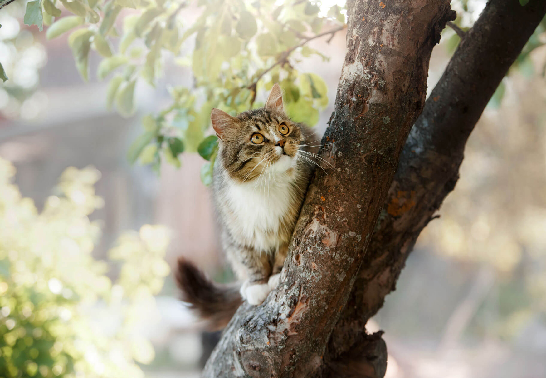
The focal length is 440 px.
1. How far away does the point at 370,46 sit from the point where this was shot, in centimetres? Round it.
approximately 48 cm
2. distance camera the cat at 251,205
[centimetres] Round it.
approximately 60 cm
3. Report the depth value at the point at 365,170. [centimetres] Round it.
approximately 50 cm
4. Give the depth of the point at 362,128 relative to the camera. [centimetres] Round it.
approximately 50 cm
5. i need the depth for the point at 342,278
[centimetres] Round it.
approximately 50 cm
